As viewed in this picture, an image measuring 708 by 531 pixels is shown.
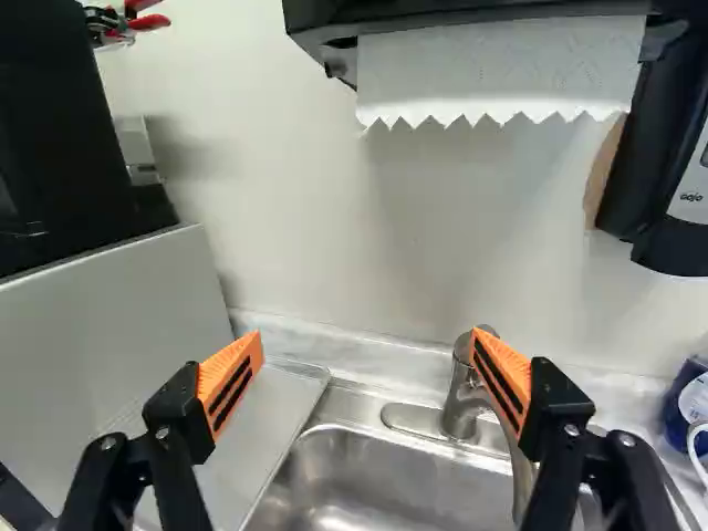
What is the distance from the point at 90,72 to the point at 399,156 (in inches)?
16.45

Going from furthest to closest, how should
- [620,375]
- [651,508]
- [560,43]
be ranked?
[620,375], [560,43], [651,508]

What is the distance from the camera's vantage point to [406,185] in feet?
1.372

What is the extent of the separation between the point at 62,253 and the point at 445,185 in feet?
1.695

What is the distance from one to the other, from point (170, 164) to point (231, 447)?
541mm

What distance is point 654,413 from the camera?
41.7 cm

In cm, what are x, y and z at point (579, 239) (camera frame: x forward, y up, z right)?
(38.1, 5.4, 31.4)

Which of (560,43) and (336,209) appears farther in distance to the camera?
(336,209)

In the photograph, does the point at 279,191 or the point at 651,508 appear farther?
the point at 279,191

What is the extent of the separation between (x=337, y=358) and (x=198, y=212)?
1.405ft

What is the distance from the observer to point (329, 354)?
57.1cm

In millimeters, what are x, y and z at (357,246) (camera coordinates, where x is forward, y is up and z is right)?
(482, 56, -12)

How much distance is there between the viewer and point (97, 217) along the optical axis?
34.8 cm

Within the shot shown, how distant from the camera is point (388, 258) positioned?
1.559ft

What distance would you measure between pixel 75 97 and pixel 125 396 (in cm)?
40.3

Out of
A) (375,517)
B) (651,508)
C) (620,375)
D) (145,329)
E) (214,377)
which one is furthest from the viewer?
(375,517)

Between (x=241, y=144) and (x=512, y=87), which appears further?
(x=241, y=144)

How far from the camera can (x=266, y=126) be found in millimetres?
441

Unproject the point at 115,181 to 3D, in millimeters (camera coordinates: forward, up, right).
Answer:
(364, 133, -349)

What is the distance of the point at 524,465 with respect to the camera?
21.7 cm

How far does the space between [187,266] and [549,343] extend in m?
0.642

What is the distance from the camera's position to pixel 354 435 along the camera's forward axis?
456mm

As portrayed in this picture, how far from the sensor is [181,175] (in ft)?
1.729
